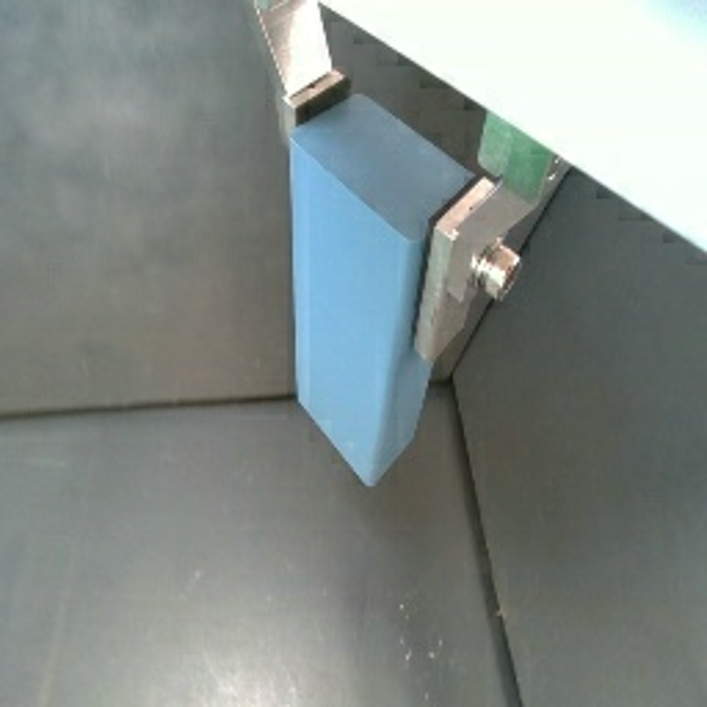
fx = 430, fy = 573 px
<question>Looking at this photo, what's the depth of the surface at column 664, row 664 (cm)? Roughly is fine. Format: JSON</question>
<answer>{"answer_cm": 19}</answer>
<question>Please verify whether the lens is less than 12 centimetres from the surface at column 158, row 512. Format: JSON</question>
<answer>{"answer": false}</answer>
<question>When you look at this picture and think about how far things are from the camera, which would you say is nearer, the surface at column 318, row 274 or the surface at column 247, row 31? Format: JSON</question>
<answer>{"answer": "surface at column 318, row 274"}</answer>
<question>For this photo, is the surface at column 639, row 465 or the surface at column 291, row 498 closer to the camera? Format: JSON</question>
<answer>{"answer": "surface at column 639, row 465"}</answer>
